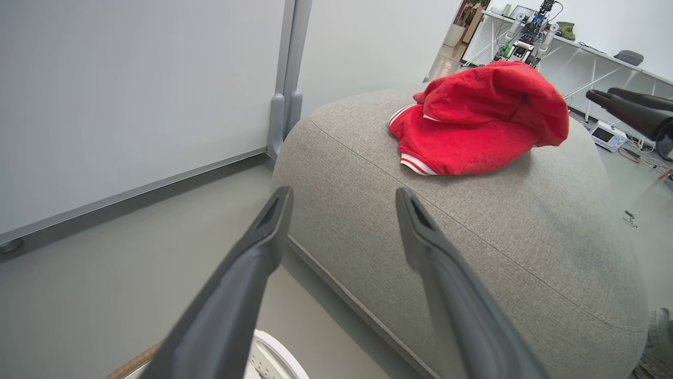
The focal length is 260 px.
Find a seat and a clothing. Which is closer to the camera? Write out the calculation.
Seat: at (499, 236), depth ≈ 29.4 cm
Clothing: at (478, 126), depth ≈ 33.3 cm
Compare the depths: 29.4 < 33.3
Answer: seat
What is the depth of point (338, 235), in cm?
38.9
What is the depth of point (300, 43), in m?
0.633
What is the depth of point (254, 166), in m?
0.780
